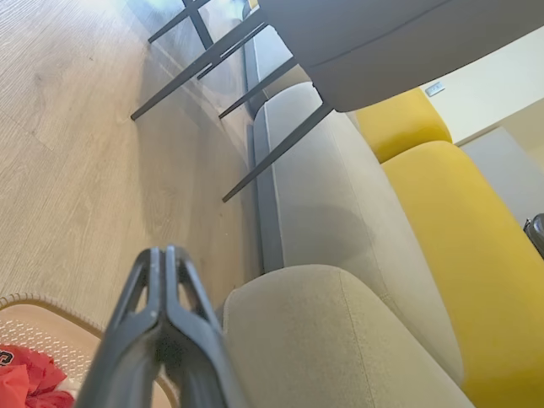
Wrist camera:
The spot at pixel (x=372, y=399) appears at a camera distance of 56.7 cm.
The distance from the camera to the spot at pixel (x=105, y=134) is 89.7 cm.
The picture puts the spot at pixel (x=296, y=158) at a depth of 139.2 cm.
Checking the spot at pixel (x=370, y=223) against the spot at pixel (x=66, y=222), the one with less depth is the spot at pixel (x=66, y=222).
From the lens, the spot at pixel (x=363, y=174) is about 136.3 cm away.
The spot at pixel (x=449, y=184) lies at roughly 184.8 cm from the camera.
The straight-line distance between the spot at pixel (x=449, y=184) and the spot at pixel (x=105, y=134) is 143.5 cm.
